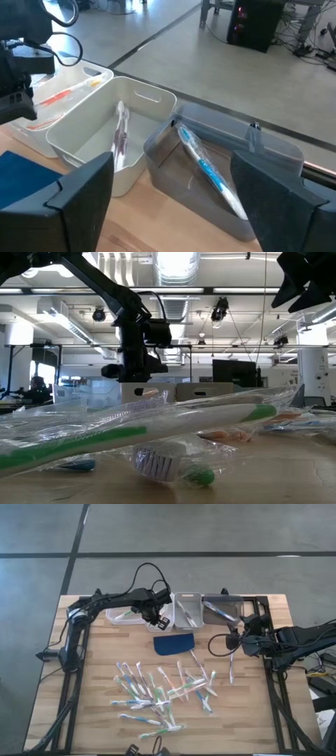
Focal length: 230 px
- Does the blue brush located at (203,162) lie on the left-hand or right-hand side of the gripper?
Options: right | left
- right
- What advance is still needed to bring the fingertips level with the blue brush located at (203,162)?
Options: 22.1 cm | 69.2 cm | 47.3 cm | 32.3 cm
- 22.1 cm
